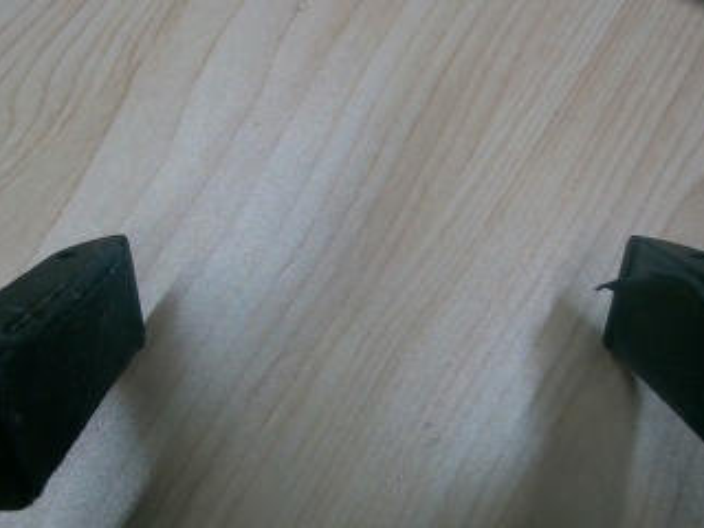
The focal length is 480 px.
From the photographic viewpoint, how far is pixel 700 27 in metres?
0.133

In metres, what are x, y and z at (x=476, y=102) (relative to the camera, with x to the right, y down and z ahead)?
(0.031, -0.040, 0.120)

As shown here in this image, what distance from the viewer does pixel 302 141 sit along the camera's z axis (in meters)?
0.113

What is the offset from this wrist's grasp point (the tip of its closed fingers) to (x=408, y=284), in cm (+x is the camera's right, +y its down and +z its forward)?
(0.4, -0.2, -1.3)

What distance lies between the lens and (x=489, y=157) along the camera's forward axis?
0.371 ft

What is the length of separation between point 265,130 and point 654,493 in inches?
4.26

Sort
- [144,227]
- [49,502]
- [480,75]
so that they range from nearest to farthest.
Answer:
1. [49,502]
2. [144,227]
3. [480,75]

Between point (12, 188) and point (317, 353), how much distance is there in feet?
0.261

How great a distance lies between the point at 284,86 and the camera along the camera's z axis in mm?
119

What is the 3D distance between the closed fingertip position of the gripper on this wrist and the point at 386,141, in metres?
0.036

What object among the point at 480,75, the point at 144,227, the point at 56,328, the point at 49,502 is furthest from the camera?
the point at 480,75

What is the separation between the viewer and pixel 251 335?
3.71 inches

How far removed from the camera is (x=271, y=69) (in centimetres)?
12.1

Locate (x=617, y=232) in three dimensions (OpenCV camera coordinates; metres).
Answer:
(0.058, -0.007, 0.106)

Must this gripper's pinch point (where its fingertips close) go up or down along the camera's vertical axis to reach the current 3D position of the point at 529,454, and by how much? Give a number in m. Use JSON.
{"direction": "down", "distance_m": 0.028}

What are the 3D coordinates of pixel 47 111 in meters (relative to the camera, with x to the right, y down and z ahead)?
(-0.075, -0.038, 0.114)

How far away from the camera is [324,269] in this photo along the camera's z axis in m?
0.100

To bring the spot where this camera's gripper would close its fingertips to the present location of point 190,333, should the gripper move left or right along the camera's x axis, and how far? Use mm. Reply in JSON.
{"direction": "left", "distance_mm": 40}

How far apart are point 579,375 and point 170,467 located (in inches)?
3.11

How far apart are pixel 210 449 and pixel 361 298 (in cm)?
4.1

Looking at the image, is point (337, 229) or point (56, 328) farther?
point (337, 229)

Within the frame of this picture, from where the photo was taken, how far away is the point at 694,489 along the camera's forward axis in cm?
8.6

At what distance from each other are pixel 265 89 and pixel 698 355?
0.341 feet

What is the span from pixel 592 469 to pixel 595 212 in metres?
0.054

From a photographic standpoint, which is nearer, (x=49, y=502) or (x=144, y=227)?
(x=49, y=502)

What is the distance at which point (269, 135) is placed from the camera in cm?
11.3

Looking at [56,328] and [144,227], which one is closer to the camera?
[56,328]
